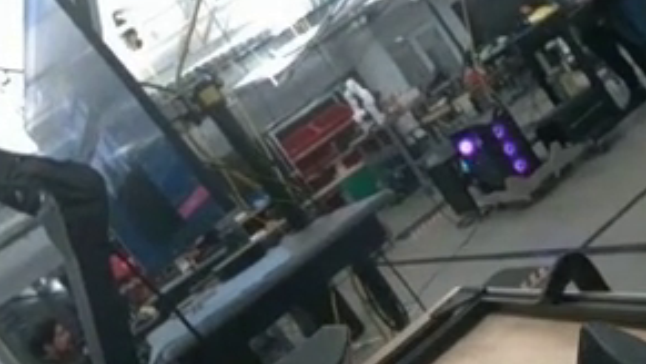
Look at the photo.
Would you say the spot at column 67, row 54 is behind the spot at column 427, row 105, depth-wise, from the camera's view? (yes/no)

No

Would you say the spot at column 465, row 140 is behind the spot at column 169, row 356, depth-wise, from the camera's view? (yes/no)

Yes

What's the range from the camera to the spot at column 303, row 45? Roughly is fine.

5.2 metres

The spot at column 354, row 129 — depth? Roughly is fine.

5.2 metres

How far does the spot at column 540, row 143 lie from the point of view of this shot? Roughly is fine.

4.8 metres

